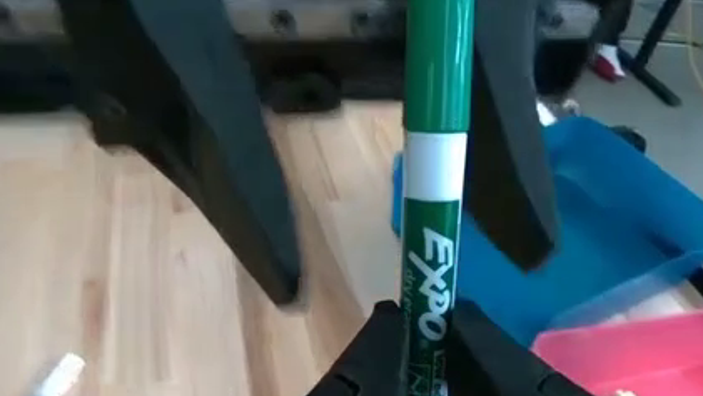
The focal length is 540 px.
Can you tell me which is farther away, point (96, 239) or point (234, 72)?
point (96, 239)
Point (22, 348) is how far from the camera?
0.337 m
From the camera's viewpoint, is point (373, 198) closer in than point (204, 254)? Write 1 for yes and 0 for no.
0
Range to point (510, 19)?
0.121 m
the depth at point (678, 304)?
0.450 m
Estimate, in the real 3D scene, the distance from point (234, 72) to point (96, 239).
0.362 m
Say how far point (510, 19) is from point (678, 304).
0.434 m
